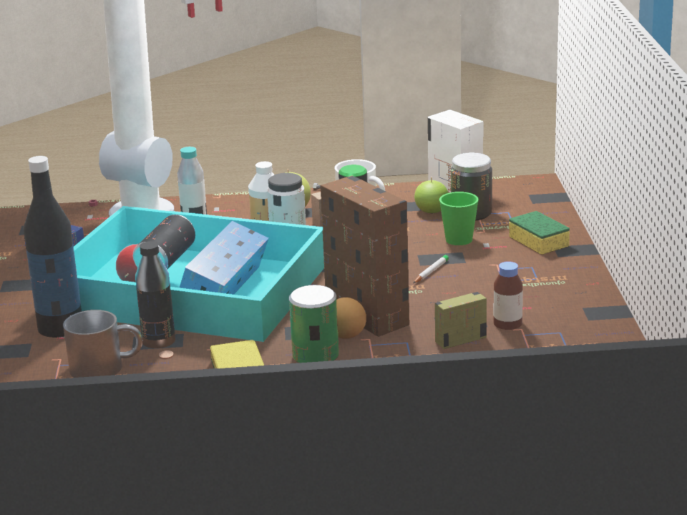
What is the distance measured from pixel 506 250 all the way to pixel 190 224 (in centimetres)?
57.5

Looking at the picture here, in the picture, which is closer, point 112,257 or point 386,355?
point 386,355

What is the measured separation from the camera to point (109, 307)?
2452 millimetres

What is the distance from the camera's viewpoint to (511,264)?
93.07 inches

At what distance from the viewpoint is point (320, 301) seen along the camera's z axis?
2.256 m

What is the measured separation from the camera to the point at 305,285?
254.0 centimetres

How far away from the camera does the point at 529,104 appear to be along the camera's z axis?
18.500 ft

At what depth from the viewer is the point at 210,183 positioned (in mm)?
5018

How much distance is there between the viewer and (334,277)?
2435 millimetres

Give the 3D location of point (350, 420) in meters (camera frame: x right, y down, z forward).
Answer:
(0.009, 0.216, 1.938)

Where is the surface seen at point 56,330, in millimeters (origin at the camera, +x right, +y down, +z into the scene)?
(-475, 121, 2413)

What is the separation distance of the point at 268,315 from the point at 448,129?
65.7 centimetres

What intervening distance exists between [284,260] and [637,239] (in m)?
0.652

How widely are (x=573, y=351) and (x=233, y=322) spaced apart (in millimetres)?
666

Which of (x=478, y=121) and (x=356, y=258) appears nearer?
(x=356, y=258)

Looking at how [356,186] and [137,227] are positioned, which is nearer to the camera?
[356,186]

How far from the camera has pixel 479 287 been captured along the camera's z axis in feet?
8.295

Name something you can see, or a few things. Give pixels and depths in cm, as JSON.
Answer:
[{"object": "can", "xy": [169, 239], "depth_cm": 249.8}, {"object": "pen", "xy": [431, 268], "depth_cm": 258.2}]
